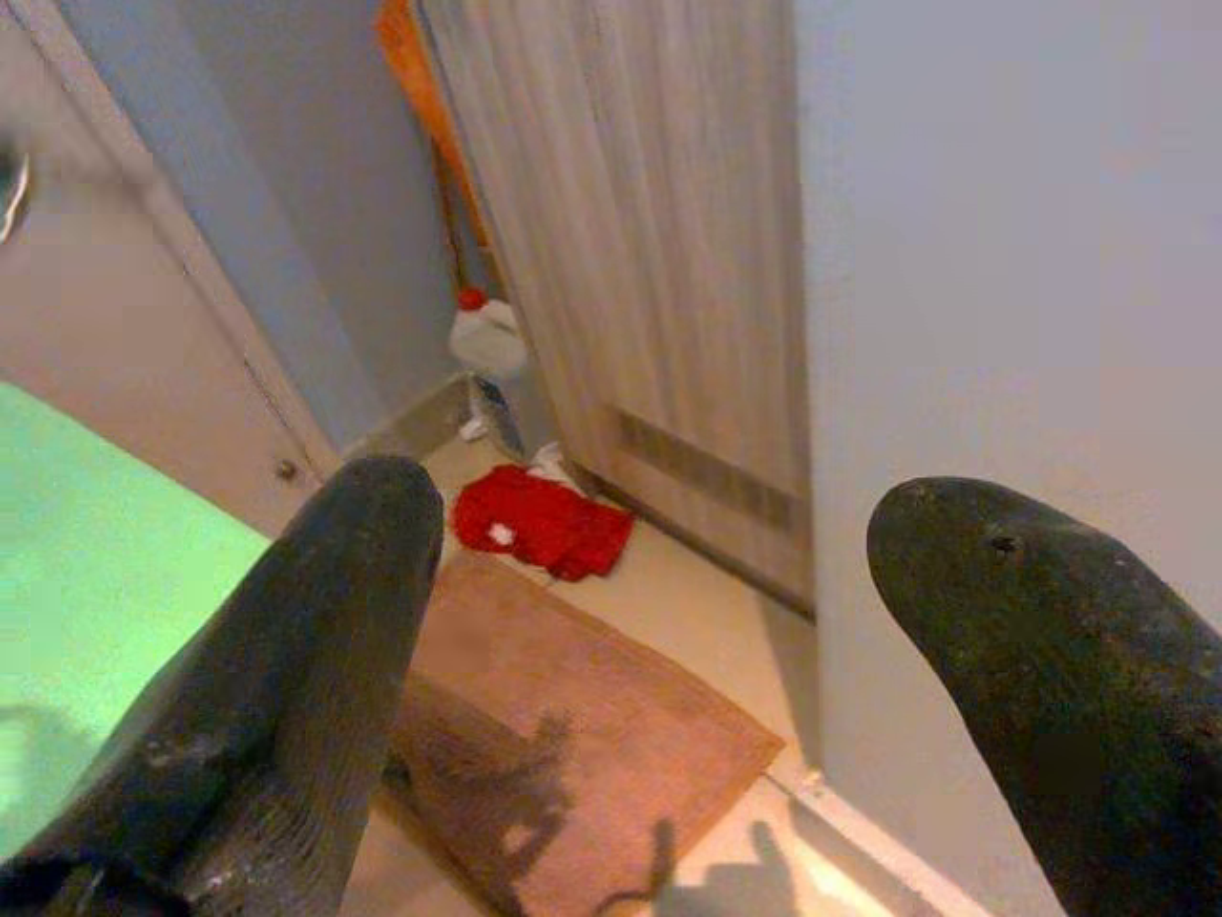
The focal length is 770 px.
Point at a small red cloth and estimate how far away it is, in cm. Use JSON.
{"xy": [575, 535], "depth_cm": 101.9}
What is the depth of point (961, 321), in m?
0.29
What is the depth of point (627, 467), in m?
0.95
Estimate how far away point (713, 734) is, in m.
0.81
